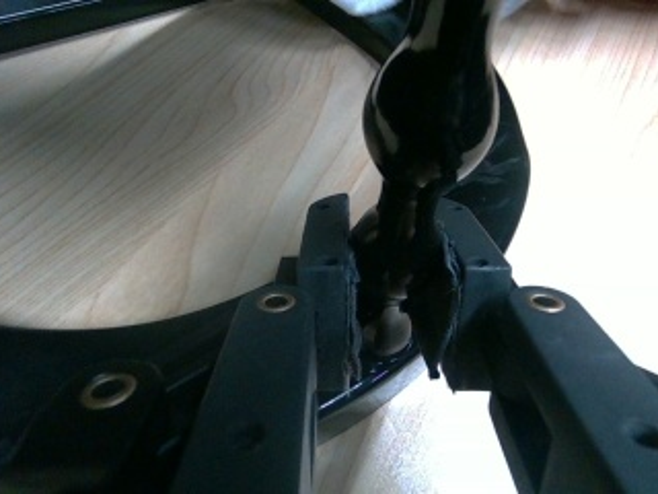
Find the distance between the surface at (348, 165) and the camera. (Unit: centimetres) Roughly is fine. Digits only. 16
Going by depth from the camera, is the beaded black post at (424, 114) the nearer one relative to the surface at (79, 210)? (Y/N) Y
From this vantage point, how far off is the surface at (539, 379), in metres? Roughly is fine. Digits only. 0.06
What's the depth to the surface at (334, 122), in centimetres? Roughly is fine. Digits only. 18
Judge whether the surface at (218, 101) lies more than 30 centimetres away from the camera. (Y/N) N
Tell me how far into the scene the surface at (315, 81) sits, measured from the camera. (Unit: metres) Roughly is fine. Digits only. 0.19
